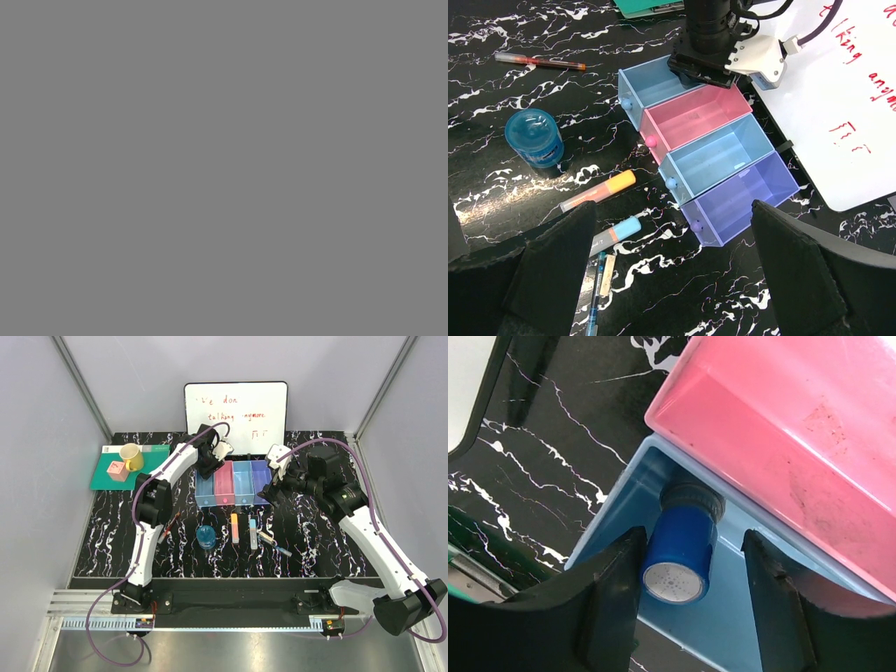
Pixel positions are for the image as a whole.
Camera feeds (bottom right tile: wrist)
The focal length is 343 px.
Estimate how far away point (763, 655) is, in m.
0.11
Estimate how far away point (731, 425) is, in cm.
12.6
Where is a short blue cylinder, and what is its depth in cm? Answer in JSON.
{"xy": [679, 553], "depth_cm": 11.6}
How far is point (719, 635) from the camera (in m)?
0.15
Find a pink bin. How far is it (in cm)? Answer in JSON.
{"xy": [831, 424], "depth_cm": 15.2}
